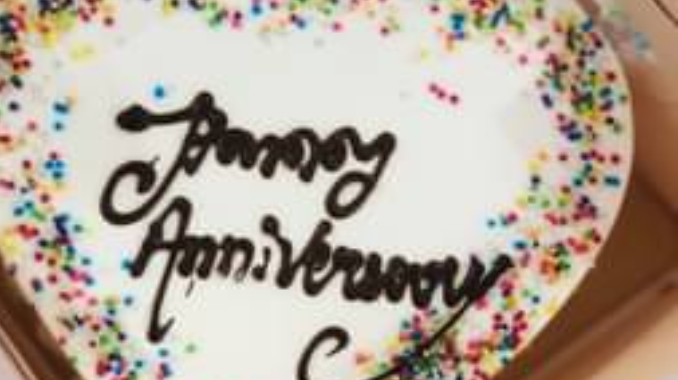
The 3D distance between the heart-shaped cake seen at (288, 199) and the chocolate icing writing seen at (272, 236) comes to 1.2 centimetres.
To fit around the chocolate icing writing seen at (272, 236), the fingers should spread 10.7 centimetres.
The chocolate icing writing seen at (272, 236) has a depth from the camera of 65.4 centimetres.
